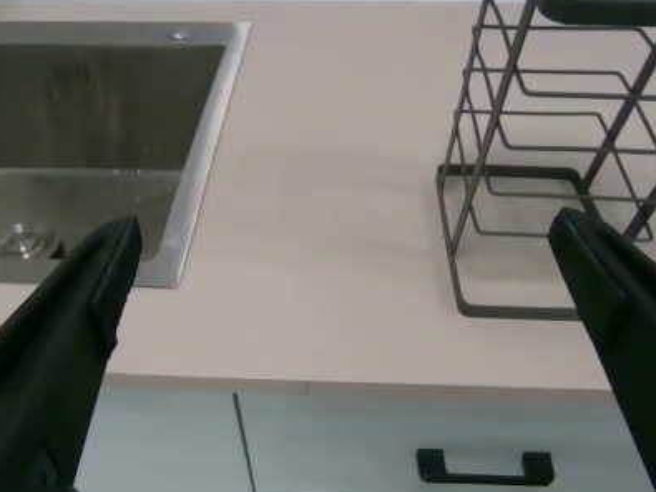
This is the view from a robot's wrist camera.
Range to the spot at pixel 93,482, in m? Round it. It's about 0.42m away.
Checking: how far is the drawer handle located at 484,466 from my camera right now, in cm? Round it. Maybe 40cm.
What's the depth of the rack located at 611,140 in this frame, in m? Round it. That's 0.39m.
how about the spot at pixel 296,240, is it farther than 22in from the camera No
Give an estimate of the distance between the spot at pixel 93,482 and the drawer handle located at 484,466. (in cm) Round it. It comes to 31cm.
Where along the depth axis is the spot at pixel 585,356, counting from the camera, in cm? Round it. 32cm, roughly.
